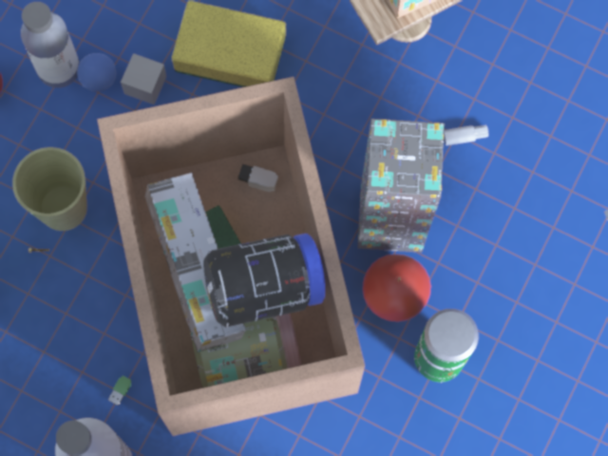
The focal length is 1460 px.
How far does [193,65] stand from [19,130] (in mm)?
208

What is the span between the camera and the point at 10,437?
5.045ft

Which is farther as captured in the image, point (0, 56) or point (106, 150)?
point (0, 56)

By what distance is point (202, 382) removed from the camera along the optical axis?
1486mm

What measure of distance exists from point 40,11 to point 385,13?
363mm

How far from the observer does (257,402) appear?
145.3cm

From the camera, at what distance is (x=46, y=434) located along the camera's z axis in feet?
5.05

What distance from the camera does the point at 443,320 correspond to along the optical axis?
1437 mm

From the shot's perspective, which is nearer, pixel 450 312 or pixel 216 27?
pixel 450 312

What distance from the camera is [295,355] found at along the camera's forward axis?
4.879ft

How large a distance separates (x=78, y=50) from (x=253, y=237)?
0.971ft

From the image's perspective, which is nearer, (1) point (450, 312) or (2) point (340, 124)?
(1) point (450, 312)

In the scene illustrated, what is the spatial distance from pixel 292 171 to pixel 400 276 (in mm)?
178

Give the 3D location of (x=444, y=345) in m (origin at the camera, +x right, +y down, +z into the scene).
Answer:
(0.137, 0.115, 1.430)

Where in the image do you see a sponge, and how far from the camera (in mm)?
(228, 46), 1613 mm

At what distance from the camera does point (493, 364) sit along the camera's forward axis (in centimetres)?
156.1

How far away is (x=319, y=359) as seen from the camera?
1.56 m

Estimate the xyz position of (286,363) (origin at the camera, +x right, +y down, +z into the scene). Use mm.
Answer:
(-18, 138, 1493)

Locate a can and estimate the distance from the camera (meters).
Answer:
(446,345), 1.430 meters
